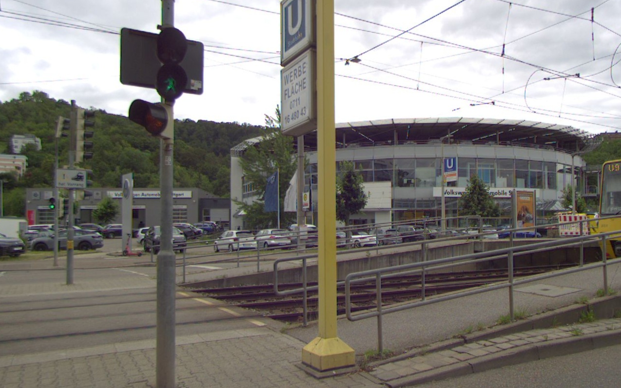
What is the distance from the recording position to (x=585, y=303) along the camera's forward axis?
261 inches

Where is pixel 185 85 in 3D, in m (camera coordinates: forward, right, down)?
(4.62, -1.17, -0.98)

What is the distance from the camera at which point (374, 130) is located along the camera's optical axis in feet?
202

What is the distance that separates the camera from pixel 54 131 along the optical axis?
19.8 m

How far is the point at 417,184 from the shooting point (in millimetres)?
53464

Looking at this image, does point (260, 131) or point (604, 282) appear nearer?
point (604, 282)

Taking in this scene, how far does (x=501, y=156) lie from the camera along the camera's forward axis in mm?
55940

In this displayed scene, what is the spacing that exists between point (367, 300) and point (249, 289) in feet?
11.7

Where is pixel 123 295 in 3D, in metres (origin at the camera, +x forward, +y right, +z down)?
(10.19, -3.94, 2.05)

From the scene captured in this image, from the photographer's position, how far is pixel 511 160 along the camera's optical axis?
5434 centimetres

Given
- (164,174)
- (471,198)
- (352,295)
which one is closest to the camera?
(164,174)

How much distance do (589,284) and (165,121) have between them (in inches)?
275

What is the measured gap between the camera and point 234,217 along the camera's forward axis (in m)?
78.5

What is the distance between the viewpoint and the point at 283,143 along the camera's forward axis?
53464 millimetres

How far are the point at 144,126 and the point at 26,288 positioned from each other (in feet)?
32.4

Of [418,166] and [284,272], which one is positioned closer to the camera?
[284,272]

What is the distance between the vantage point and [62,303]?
30.0 feet

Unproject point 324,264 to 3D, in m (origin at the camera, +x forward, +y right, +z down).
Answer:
(4.77, 0.15, 0.68)

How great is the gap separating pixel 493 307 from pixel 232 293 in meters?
5.81

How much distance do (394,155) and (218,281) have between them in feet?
147

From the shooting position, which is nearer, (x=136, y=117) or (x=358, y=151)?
(x=136, y=117)

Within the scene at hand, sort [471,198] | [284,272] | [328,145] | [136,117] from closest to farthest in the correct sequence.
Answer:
[136,117], [328,145], [284,272], [471,198]

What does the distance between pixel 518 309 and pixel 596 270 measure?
359cm
